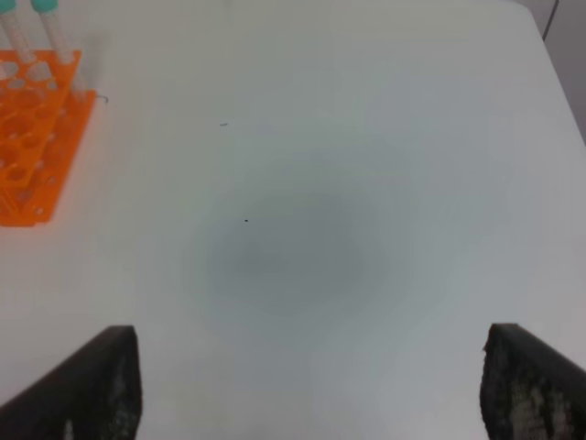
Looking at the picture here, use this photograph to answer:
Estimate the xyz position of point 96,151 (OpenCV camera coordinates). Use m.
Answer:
(-0.184, -0.064, 0.520)

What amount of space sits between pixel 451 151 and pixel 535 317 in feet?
0.586

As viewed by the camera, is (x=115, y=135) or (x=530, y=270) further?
(x=115, y=135)

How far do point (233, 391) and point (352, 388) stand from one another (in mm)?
81

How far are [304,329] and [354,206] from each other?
0.127 meters

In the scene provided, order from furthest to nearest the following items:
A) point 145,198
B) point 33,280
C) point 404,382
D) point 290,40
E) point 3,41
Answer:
point 290,40, point 3,41, point 145,198, point 33,280, point 404,382

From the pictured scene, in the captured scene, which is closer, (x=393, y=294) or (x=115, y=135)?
(x=393, y=294)

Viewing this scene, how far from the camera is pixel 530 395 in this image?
0.100m

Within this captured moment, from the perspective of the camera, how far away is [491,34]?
25.65 inches

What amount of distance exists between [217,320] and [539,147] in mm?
346

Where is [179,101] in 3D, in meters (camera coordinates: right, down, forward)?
(-0.117, -0.121, 0.566)

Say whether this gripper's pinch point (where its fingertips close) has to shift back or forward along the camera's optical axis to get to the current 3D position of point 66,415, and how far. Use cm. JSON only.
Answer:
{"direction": "back", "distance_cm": 3.4}

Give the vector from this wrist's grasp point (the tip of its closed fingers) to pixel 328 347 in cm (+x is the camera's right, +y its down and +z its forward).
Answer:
(2.1, 6.1, 27.8)

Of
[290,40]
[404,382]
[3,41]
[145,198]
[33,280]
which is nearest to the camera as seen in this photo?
[404,382]

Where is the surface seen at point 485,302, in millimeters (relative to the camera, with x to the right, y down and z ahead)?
(144, 62, 424)

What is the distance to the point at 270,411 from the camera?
370 millimetres

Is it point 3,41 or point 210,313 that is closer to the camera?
point 210,313

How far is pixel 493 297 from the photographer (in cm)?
42.7

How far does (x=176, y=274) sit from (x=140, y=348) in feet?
0.213

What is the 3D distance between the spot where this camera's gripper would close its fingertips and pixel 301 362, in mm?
280

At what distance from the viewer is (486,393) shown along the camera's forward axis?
12.0 cm

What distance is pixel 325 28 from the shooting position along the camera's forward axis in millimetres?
651

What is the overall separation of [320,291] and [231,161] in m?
0.161

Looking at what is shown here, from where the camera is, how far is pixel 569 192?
1.635ft

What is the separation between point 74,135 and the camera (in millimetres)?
515

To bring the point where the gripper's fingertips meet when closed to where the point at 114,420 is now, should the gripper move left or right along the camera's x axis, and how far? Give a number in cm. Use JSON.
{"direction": "left", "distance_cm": 3.6}

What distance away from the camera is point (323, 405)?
0.373 metres
